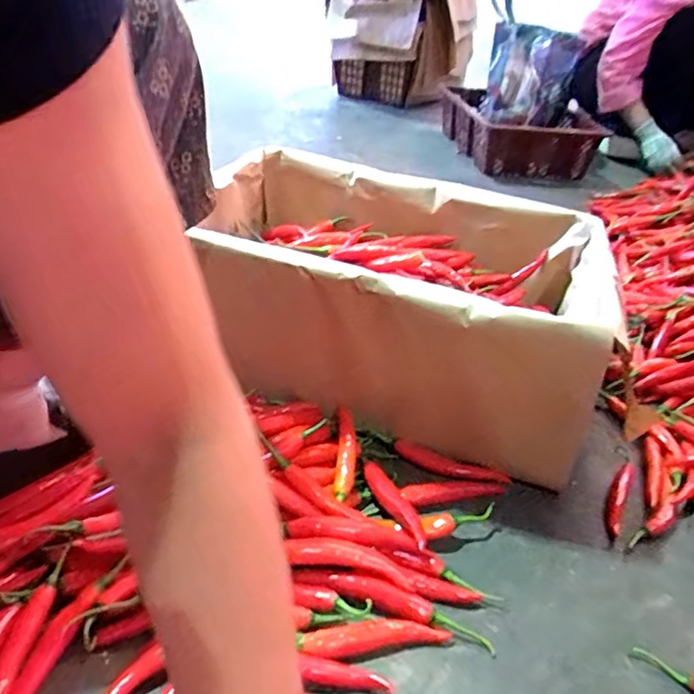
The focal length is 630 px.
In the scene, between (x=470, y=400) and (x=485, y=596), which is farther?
(x=470, y=400)

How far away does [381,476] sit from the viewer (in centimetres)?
63.1

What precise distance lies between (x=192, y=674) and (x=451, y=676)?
0.268 meters

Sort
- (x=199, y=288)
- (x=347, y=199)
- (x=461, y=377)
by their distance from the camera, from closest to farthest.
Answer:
(x=199, y=288)
(x=461, y=377)
(x=347, y=199)

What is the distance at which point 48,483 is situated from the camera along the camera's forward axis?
58.4 centimetres

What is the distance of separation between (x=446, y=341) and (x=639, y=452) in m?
0.316

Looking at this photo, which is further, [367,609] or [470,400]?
[470,400]

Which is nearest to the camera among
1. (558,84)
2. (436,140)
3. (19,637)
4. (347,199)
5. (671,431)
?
(19,637)

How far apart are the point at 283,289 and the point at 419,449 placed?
23.0 centimetres

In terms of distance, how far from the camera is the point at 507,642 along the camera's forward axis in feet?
1.719

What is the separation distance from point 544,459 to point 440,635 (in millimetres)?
218

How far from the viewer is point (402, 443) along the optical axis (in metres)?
0.699

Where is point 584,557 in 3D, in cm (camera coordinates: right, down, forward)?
(23.3, 20.7, 61.9)

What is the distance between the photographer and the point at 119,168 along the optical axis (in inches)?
8.67

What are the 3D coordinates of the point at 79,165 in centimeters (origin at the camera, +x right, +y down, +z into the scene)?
(-8.9, -6.0, 20.9)

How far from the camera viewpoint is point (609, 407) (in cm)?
82.7

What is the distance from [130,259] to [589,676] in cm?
49.2

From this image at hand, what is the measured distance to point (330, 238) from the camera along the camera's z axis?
0.768 meters

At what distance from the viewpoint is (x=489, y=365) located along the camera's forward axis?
60.7cm

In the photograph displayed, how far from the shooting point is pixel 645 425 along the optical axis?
0.800 m

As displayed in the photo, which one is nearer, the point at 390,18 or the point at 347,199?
the point at 347,199

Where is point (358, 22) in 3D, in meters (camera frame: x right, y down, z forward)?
(0.038, -1.107, 2.146)

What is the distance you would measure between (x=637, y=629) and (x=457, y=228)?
0.495 metres
